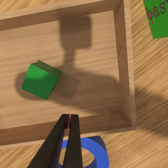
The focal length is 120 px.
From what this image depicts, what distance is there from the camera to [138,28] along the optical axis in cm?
16.0

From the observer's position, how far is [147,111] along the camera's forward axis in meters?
0.194

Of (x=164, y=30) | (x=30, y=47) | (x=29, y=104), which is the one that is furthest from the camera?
(x=29, y=104)

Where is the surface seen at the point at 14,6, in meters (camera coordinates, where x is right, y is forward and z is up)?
(-0.088, 0.153, 0.099)

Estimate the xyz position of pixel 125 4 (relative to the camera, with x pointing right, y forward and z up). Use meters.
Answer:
(0.040, 0.114, 0.077)

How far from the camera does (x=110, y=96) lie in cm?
18.3

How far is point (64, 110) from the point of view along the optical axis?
190 mm

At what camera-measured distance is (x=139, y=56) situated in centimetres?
17.0

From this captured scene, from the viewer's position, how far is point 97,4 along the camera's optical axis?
0.120 metres

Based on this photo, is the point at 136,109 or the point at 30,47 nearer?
the point at 30,47

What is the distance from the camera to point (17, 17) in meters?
0.121

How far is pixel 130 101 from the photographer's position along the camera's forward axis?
142 mm

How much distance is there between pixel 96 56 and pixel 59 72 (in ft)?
0.184

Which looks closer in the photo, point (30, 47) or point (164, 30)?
point (164, 30)

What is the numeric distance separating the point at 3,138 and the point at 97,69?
17.0 centimetres

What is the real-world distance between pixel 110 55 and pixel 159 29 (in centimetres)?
6.4

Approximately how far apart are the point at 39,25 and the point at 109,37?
0.312ft

